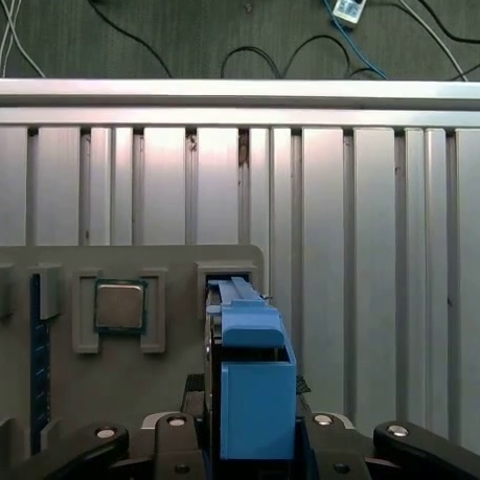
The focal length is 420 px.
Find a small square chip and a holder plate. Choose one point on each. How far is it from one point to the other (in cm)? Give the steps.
Small square chip: pixel (120, 305), depth: about 29.0 cm
Holder plate: pixel (165, 376), depth: about 30.1 cm
Offset in the image plane: about 6.2 cm
Depth offset = 30.1 - 29.0 = 1.1 cm
Distance = sqrt(offset in the image plane^2 + depth offset^2) = sqrt(6.2^2 + 1.1^2) = 6.3 cm
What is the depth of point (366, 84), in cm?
31.8
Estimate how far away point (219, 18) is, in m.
1.170
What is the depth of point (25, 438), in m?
0.290
